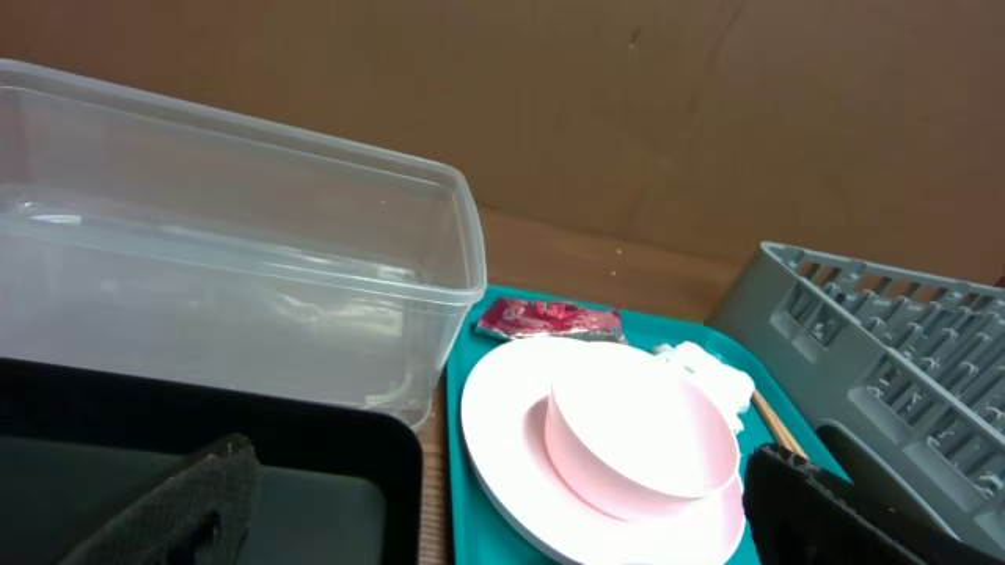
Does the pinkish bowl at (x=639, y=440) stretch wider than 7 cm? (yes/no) Yes.
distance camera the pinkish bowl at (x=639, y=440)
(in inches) Approximately 14 in.
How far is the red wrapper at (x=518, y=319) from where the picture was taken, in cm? I'd say 40 cm.
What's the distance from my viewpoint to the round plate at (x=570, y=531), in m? Maybe 0.27 m.
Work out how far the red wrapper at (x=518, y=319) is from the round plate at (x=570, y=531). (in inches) Around 7 in, point to point.
